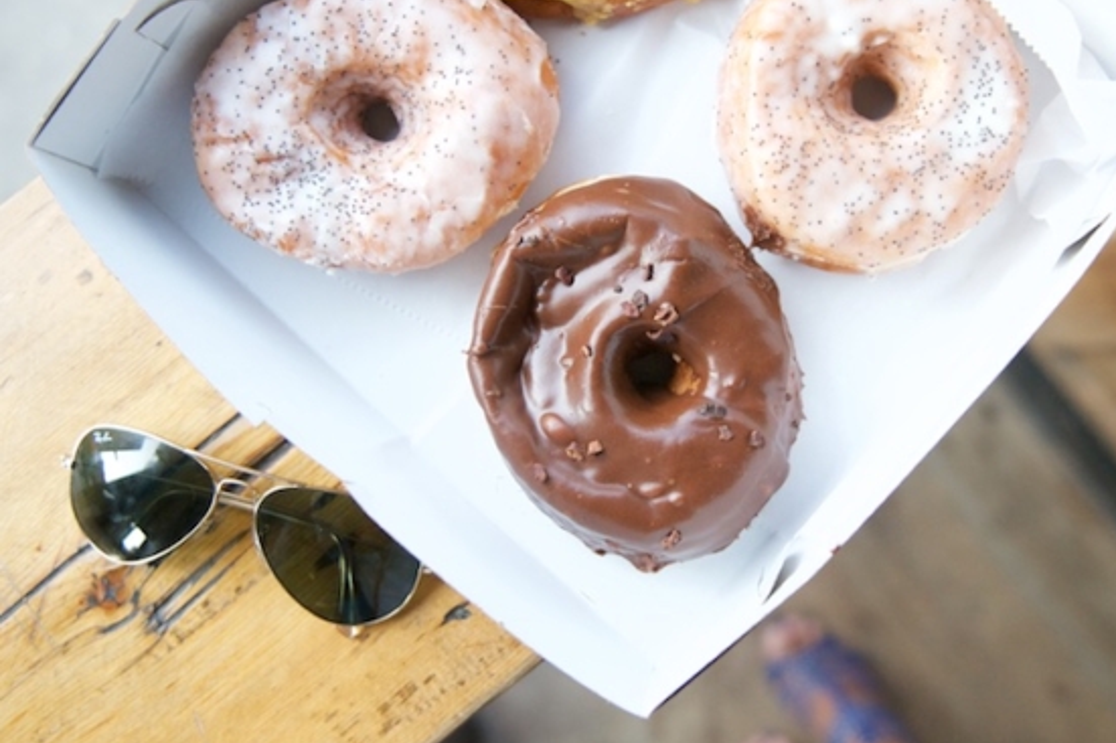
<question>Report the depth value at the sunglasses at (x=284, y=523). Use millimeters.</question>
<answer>Roughly 529 millimeters</answer>
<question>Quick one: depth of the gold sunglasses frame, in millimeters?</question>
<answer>Roughly 534 millimeters</answer>
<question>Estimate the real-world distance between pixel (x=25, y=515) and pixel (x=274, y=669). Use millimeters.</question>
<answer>Roughly 100 millimeters</answer>
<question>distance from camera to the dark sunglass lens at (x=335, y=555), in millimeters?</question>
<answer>Roughly 528 millimeters</answer>
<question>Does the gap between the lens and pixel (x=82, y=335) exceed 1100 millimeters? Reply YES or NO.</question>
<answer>NO</answer>
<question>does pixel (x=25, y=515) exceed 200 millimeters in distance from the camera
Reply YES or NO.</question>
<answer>YES</answer>
